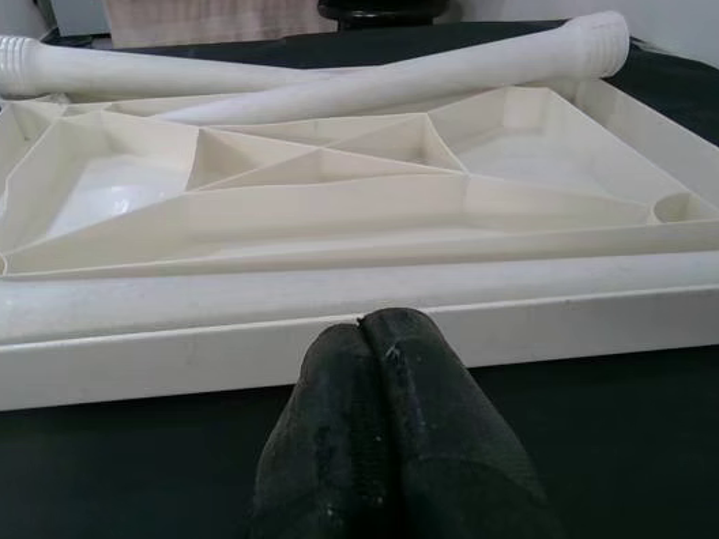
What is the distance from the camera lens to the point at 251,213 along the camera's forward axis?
0.964ft

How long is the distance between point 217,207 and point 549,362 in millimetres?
176

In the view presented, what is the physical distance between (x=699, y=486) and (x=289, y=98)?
332 mm

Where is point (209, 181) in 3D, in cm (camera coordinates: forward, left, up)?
(37.0, 10.0, 5.8)

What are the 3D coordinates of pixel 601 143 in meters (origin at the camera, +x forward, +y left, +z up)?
(0.379, -0.160, 0.083)

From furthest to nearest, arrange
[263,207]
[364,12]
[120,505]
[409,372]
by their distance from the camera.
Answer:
1. [364,12]
2. [263,207]
3. [120,505]
4. [409,372]

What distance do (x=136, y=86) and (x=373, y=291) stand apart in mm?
307

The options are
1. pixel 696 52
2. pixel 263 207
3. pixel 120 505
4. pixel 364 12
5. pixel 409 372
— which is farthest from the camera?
pixel 364 12

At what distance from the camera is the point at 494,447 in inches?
2.48

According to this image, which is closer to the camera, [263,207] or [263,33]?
[263,207]

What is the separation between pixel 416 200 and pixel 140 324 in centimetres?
15.9

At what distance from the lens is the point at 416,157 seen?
402mm

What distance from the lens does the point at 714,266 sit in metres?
0.239

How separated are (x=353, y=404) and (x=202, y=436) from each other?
0.156m

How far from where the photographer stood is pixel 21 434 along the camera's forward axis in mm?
207

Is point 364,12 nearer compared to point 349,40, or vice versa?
point 349,40

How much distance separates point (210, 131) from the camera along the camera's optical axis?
37.1 cm

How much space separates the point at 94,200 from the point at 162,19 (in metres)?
1.019

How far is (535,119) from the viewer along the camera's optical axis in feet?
1.448

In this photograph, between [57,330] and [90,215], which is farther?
[90,215]

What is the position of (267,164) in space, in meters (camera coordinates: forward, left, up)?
(0.364, 0.060, 0.068)

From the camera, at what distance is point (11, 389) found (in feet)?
0.683

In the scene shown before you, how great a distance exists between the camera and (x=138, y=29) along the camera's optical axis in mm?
1204
